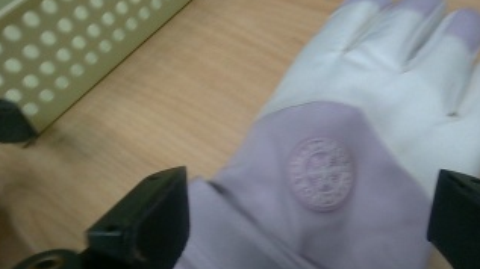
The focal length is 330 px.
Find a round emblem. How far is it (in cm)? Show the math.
Position in the image: (320, 163)
Edge pixels: (321, 138), (321, 210)
Apparent size = 210 - 138 = 72 px
True size: about 2.9 cm
Distance = focal length * true size / apparent size = 330 * 2.9 / 72 = 13.3 cm
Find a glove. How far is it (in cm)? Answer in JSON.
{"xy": [302, 263], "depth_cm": 12.0}
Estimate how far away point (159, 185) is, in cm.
8.5
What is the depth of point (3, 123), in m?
0.18
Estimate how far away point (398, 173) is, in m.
0.13
